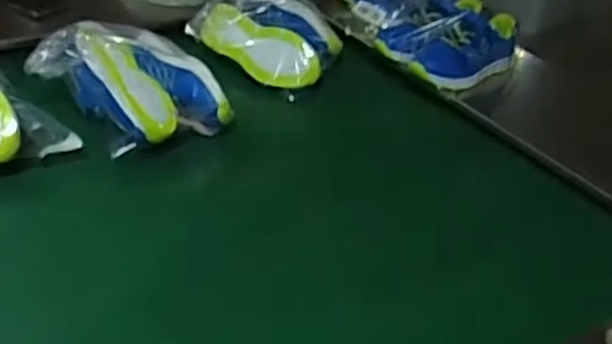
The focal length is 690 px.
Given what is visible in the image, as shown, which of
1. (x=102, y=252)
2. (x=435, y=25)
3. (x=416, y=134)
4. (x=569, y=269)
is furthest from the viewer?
(x=435, y=25)

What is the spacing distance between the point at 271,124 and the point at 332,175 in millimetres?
123

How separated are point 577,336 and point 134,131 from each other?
1.742ft

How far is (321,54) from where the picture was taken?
1036 mm

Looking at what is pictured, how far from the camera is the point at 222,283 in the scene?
0.861 metres

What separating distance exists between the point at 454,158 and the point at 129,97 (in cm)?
39.5

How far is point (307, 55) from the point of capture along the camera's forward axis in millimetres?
1025

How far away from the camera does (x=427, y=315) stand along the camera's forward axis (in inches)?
30.10

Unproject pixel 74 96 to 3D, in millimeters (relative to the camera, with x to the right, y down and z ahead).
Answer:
(-296, -97, 878)

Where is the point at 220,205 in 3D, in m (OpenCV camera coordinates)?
(-0.109, 0.042, 0.881)

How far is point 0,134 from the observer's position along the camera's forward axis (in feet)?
2.421

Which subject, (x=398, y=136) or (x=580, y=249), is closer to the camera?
(x=580, y=249)

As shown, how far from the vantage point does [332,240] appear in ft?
2.791

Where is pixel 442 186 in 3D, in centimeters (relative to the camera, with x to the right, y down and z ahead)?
(16.0, 1.7, 81.1)

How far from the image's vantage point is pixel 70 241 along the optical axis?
2.651 feet

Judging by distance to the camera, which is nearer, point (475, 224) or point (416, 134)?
point (475, 224)

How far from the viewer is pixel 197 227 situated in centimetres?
87.3

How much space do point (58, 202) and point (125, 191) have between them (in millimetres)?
82

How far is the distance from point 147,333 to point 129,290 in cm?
5.6

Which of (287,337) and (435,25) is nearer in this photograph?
(287,337)

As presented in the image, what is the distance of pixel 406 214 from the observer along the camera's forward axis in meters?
0.819

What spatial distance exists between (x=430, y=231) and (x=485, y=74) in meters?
0.385

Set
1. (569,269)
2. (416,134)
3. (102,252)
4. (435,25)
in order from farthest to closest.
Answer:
(435,25)
(416,134)
(102,252)
(569,269)
